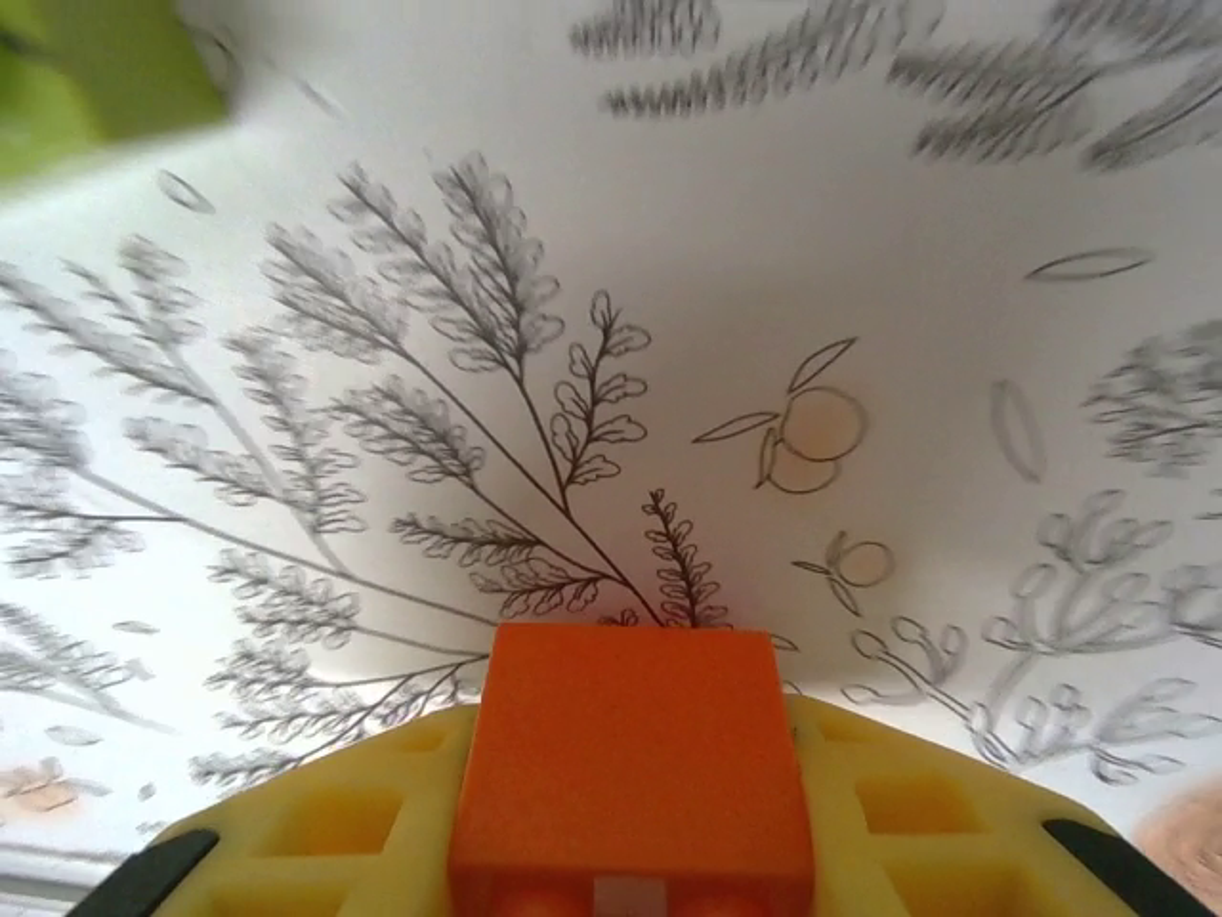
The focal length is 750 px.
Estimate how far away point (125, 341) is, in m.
0.079
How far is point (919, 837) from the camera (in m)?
0.062
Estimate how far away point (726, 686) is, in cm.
8.0
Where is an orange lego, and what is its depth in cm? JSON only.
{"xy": [634, 778], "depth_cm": 7.2}
